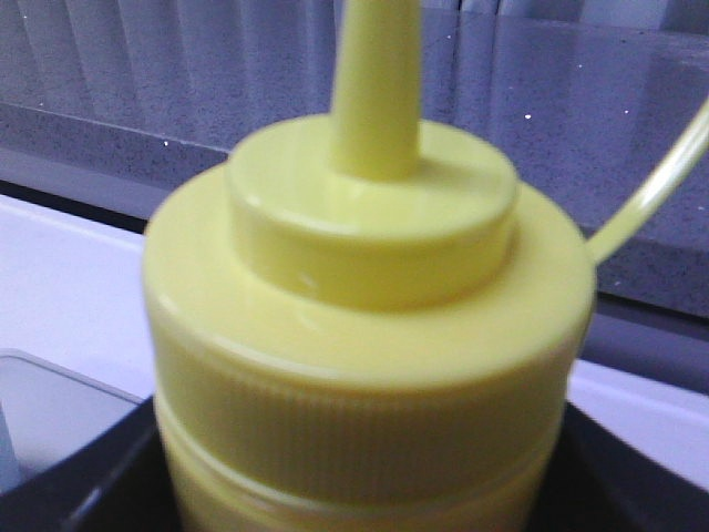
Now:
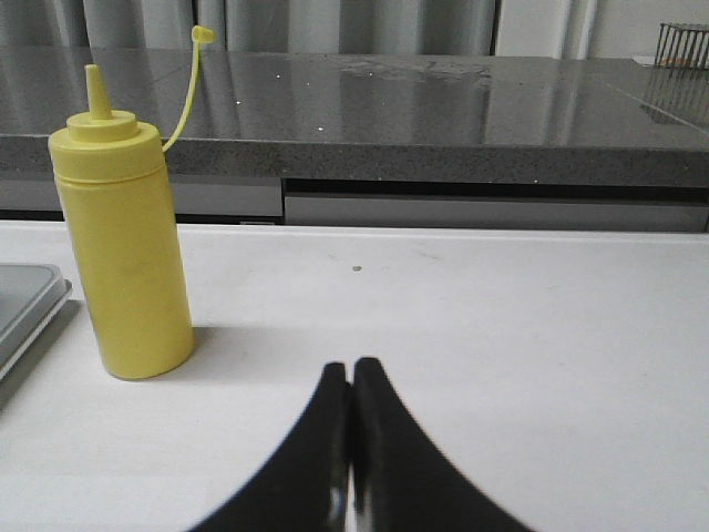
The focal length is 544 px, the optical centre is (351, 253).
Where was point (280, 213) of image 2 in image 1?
hidden
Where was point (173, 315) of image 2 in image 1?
out of view
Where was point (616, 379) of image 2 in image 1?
out of view
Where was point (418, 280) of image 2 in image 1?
out of view
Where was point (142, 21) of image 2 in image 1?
out of view
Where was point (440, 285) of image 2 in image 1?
out of view
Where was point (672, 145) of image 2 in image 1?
out of view
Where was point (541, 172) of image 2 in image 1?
out of view
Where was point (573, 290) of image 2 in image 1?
out of view
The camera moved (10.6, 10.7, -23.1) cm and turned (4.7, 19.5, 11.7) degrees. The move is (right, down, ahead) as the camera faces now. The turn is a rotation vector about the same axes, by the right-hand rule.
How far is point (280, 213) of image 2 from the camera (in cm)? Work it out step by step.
Same point in image 1: hidden, so can't triangulate
Estimated depth ≈ 60.1 cm
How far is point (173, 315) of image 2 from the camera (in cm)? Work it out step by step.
Same point in image 1: out of view, so can't triangulate
Estimated depth ≈ 36.4 cm
